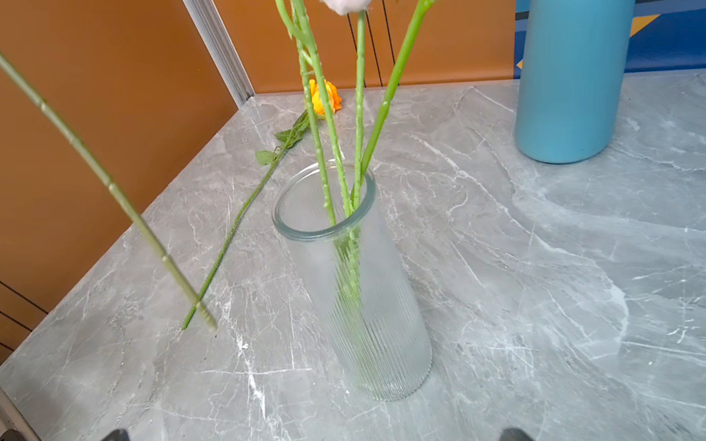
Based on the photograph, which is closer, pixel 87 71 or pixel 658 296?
pixel 658 296

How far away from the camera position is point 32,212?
0.574 metres

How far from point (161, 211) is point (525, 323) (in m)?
0.611

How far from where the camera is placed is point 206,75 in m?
0.838

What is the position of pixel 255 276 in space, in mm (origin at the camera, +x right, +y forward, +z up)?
(-133, 480, -72)

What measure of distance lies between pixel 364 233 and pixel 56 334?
0.568 m

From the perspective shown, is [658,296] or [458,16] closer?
[658,296]

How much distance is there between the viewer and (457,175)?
1.647ft

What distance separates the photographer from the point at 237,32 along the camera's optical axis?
824mm

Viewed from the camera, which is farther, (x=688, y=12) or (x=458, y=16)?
(x=458, y=16)

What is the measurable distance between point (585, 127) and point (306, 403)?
15.64 inches

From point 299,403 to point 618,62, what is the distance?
44.1 cm

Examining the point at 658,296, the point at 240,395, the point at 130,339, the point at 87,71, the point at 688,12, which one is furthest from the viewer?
the point at 87,71

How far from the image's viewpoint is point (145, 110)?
0.722 metres

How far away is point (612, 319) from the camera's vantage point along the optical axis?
0.332 meters

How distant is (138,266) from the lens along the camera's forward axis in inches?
22.30

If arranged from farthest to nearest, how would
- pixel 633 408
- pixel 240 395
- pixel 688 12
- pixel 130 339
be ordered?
pixel 688 12 > pixel 130 339 > pixel 240 395 > pixel 633 408

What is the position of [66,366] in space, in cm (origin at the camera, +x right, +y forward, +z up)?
(-40.2, 46.4, -19.2)

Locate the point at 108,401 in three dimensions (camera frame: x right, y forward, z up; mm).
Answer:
(-300, 408, -207)

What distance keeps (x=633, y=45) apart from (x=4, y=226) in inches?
38.51

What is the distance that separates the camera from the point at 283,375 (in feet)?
1.227

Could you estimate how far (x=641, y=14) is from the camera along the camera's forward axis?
0.526 m

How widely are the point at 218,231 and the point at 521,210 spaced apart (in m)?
0.425
